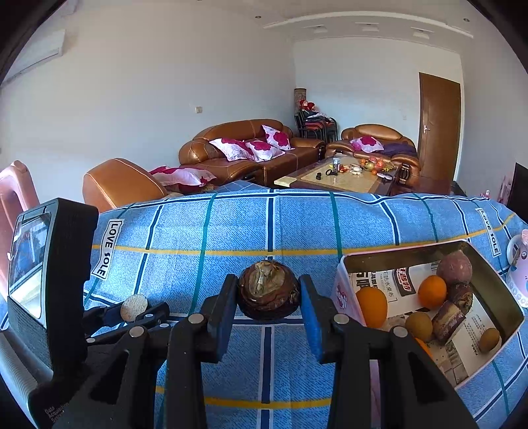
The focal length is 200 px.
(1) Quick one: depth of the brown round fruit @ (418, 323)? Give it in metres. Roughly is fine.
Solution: 0.12 metres
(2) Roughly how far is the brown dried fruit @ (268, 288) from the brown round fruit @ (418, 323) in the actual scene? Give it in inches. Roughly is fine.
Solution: 6 inches
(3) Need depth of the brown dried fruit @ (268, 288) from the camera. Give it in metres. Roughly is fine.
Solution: 0.10 metres
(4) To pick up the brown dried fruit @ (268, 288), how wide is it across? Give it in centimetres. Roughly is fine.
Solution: 3 centimetres
